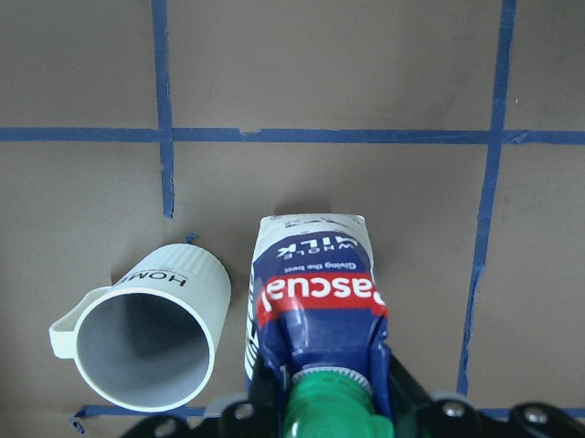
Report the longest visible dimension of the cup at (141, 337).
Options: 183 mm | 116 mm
116 mm
